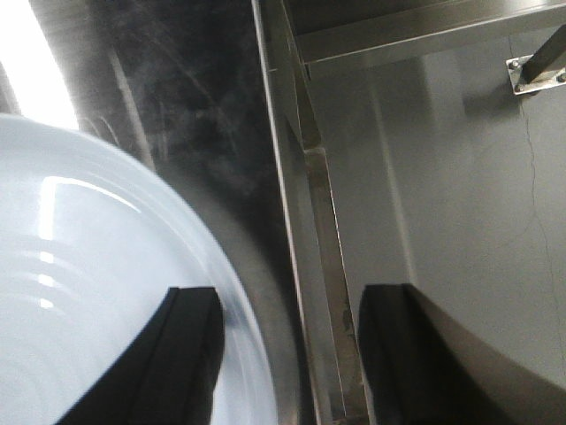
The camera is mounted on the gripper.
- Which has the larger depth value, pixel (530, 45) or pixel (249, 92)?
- Pixel (530, 45).
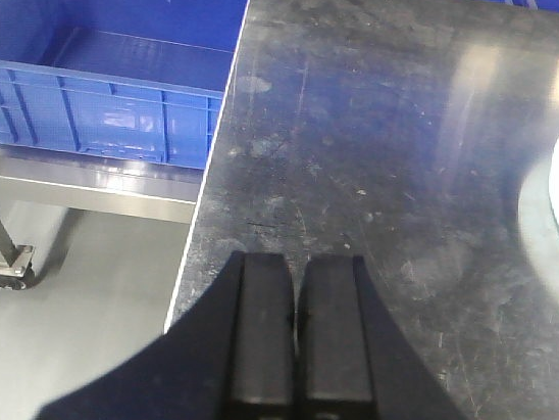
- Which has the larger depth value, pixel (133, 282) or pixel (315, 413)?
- Pixel (133, 282).
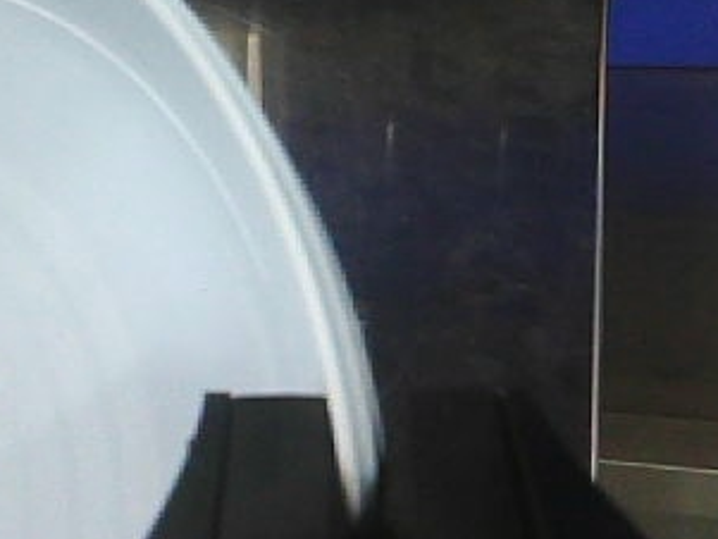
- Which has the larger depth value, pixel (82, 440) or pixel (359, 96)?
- Pixel (359, 96).
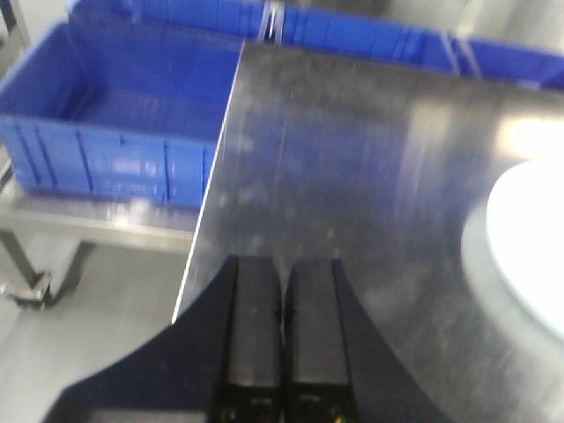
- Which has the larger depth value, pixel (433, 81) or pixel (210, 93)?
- Pixel (210, 93).
